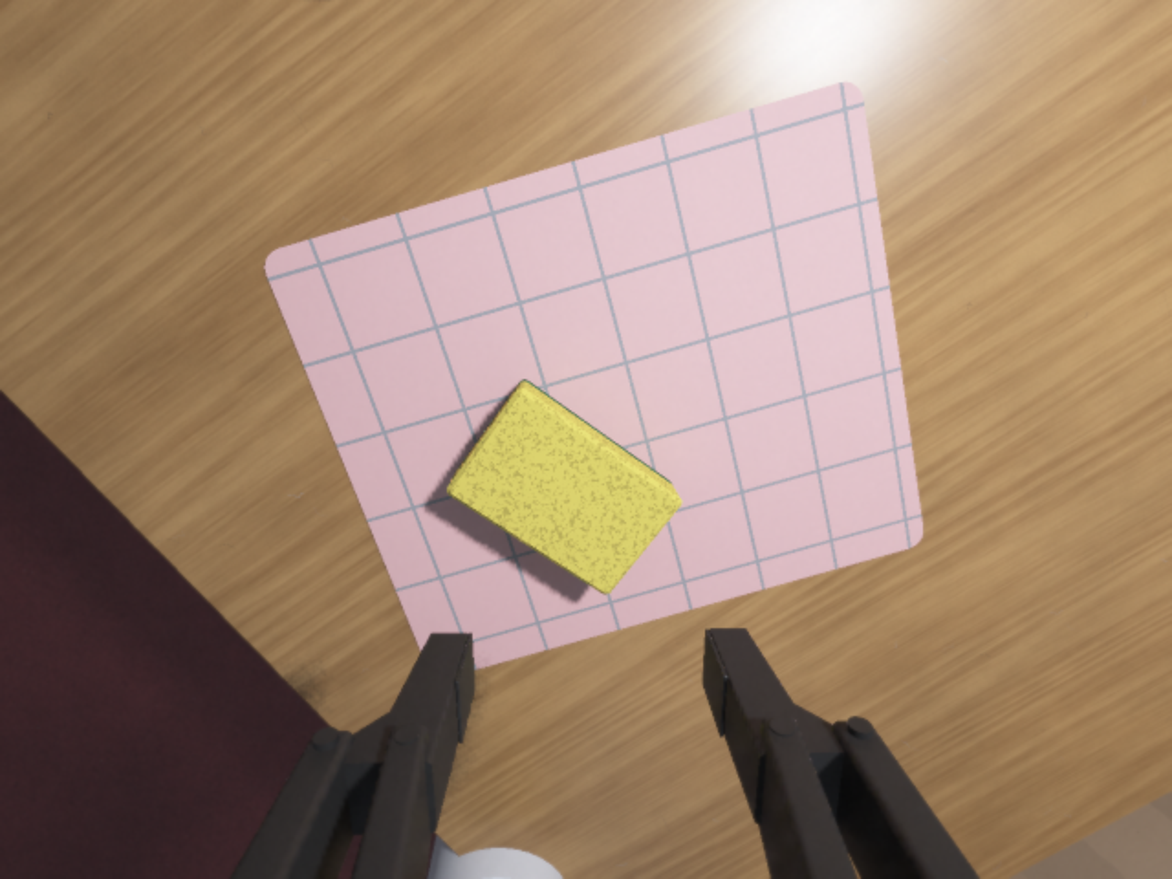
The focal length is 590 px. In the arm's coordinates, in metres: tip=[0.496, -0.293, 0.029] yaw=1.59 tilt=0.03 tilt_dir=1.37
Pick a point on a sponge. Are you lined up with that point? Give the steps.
Sponge: at (564, 488)
Going straight down, the gripper lands at: (573, 496)
Offset right in the image ≈ -0.005 m
Offset up in the image ≈ 0.004 m
Image right, in the arm's axes = (cos(yaw), sin(yaw)) = (cos(1.59), sin(1.59)) = (-0.019, 1.000)
Image up, in the arm's axes = (-sin(yaw), cos(yaw)) = (-1.000, -0.019)
Move = offset right × image right + offset up × image up = -0.005 × (-0.019, 1.000) + 0.004 × (-1.000, -0.019) = (-0.004, -0.005) m
Target = tip + move = (0.496, -0.293) + (-0.004, -0.005) = (0.492, -0.298) m
Length of the move = √((-0.004)² + (-0.005)²) = 0.006 m
Lined up (within 0.02 m)? 0.006 < 0.02, so yes
